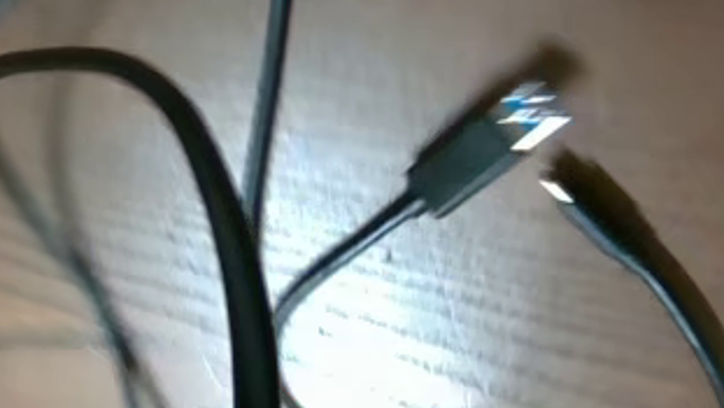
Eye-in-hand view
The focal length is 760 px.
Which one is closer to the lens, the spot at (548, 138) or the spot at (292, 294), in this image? The closer one is the spot at (548, 138).
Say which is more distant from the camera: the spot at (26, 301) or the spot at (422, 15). The spot at (26, 301), it's more distant.
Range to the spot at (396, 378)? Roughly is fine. It's about 0.22m away.
